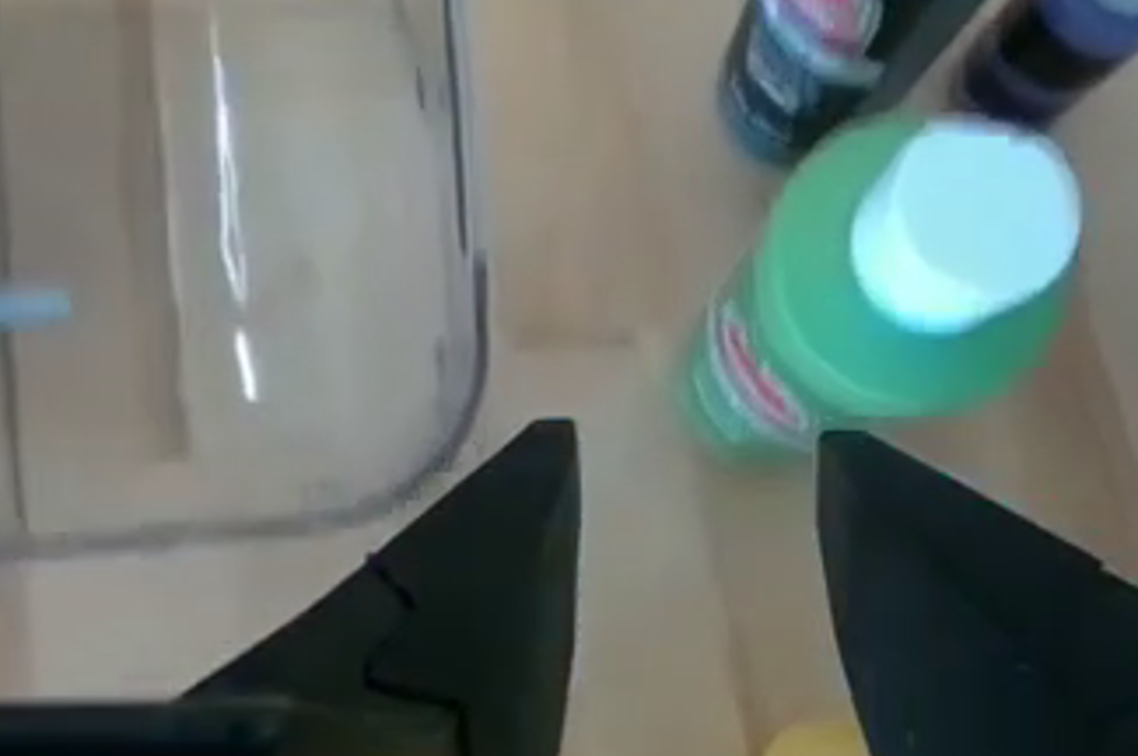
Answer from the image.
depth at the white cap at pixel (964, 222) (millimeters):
158
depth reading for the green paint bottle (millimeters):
174
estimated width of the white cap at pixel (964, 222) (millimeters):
34
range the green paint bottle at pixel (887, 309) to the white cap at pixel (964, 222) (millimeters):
22
